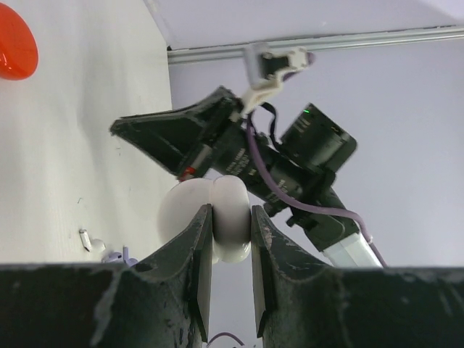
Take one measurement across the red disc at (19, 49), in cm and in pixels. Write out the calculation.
Actual size ≈ 4.4 cm
Opposite edges: (19, 15), (19, 79)
Size in the image = 79 - 15 = 64 px
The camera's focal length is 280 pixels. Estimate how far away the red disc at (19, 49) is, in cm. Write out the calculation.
Distance = focal length · actual size / size in the image = 280 · 4.4 / 64 = 19.2 cm
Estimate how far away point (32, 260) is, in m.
0.213
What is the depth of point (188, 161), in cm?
28.5
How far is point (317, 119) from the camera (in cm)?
28.4
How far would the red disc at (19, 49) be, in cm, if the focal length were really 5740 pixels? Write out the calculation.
Distance = focal length · actual size / size in the image = 5740 · 4.4 / 64 = 394.6 cm
